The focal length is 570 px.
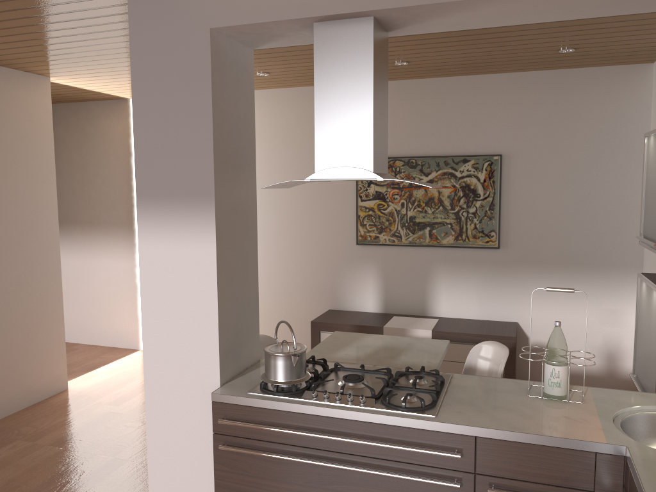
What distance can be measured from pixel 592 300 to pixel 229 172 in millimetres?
3488

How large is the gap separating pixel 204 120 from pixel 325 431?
137cm

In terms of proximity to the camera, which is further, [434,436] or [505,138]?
[505,138]

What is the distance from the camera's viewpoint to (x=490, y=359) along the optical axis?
336cm

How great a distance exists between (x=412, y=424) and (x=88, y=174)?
523 cm

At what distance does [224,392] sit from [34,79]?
3.53m

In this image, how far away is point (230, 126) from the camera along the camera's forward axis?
2.53 m

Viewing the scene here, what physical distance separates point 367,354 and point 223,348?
119cm

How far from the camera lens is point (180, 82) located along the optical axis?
2408 millimetres

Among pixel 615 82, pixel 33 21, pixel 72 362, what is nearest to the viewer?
pixel 33 21

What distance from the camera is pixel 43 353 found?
15.7 ft

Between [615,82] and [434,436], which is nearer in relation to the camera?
[434,436]

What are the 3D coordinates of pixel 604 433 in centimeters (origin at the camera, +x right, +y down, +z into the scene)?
(98, 66, 201)

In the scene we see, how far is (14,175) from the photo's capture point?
4.46 meters

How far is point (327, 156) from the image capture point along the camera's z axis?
7.57ft

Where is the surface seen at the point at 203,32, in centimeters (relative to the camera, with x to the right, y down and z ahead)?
(-52, -88, 235)

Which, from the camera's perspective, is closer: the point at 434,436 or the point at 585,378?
the point at 434,436

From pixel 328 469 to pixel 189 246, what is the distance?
3.61 feet

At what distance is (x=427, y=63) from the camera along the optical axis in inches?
170

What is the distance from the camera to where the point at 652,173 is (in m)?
2.83

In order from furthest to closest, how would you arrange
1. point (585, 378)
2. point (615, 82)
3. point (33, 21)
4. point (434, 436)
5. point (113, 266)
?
1. point (113, 266)
2. point (585, 378)
3. point (615, 82)
4. point (33, 21)
5. point (434, 436)

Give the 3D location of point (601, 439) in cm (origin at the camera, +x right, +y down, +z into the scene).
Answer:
(94, 67, 196)

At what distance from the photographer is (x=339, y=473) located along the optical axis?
7.43 ft
